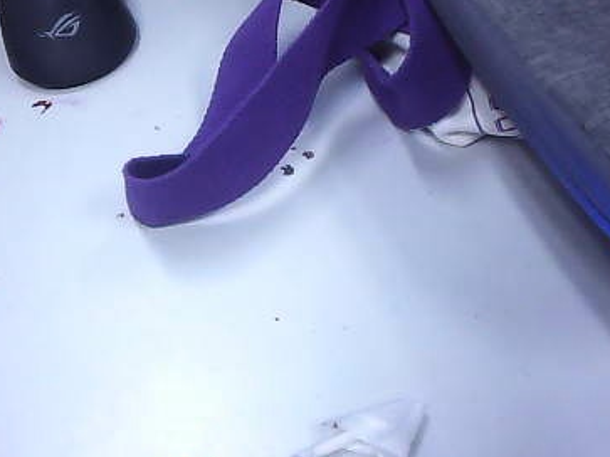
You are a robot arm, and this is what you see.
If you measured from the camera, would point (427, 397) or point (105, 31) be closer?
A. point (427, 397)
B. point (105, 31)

A

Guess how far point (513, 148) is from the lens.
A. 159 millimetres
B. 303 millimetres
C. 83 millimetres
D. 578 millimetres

B

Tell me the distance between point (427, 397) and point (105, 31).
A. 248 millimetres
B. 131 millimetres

A

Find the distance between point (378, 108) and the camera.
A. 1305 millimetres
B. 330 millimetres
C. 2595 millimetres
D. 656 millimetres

B

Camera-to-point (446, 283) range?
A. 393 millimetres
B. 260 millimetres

B

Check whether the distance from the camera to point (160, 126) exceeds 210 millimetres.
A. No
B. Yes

B

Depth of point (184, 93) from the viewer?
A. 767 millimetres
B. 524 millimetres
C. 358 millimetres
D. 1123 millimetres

C

